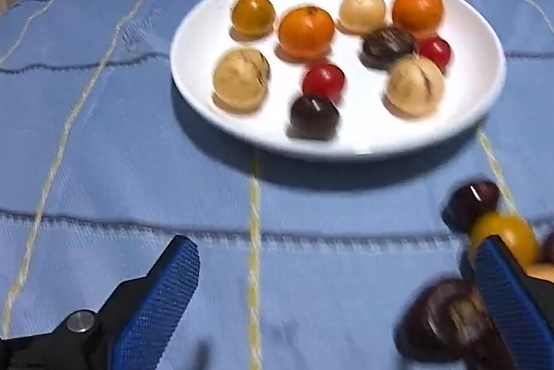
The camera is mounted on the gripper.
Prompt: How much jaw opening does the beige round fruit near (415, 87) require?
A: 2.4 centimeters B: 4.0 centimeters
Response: B

